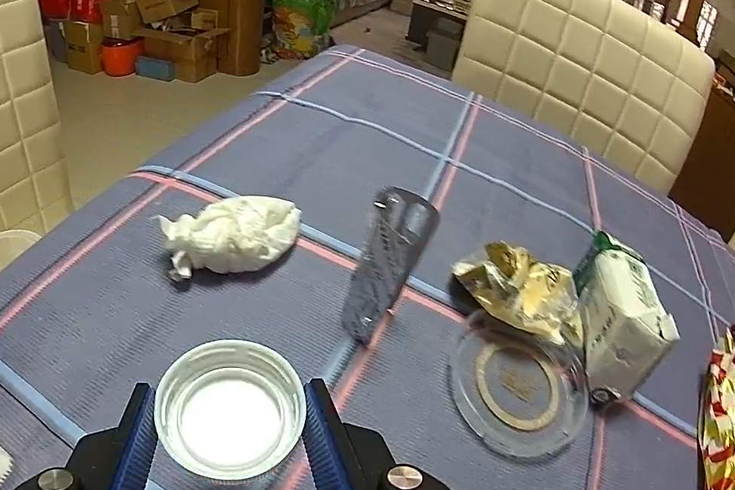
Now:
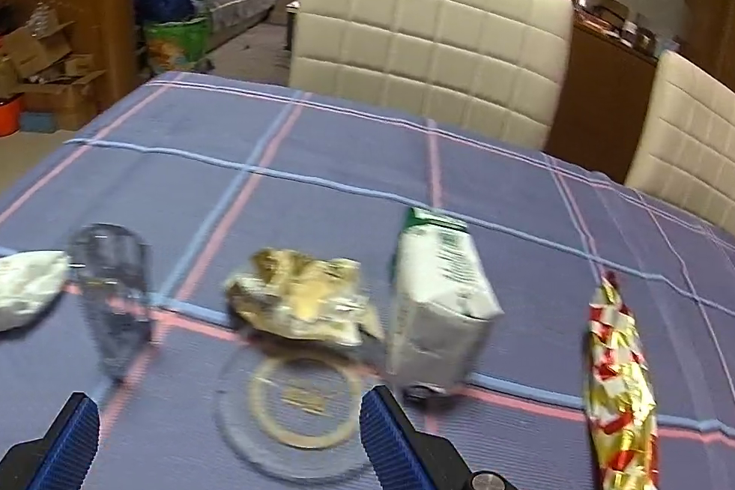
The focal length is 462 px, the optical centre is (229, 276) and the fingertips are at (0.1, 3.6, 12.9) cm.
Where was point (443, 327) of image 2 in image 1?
[642, 342]
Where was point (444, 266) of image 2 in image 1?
[637, 290]
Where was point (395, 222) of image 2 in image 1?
[571, 239]
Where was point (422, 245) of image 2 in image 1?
[618, 268]
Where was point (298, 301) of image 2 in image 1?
[525, 296]
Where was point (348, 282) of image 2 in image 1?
[562, 287]
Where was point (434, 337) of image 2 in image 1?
[633, 350]
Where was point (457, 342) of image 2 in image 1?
[648, 358]
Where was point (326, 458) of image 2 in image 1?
[532, 440]
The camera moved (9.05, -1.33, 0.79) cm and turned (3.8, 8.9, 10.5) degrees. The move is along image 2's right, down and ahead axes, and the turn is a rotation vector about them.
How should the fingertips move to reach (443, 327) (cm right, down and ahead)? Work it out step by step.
Match in image 1: (642, 342)
Lens distortion: too large to triangulate
Estimated depth ≈ 17.9 cm
Right of the camera ≈ 9.1 cm
Down from the camera ≈ 2.1 cm
Offset = (right, down, depth) - fingertips = (9.1, 2.1, 17.9) - (0.1, 3.6, 12.9) = (9.0, -1.5, 5.0) cm
Would closing now pinch that exact spot? no
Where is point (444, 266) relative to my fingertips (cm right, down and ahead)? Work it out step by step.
Match in image 1: (637, 290)
Lens distortion: too large to triangulate
Estimated depth ≈ 20.3 cm
Right of the camera ≈ 10.3 cm
Down from the camera ≈ -0.5 cm
Offset = (right, down, depth) - fingertips = (10.3, -0.5, 20.3) - (0.1, 3.6, 12.9) = (10.2, -4.1, 7.4) cm
Would closing now pinch that exact spot? no
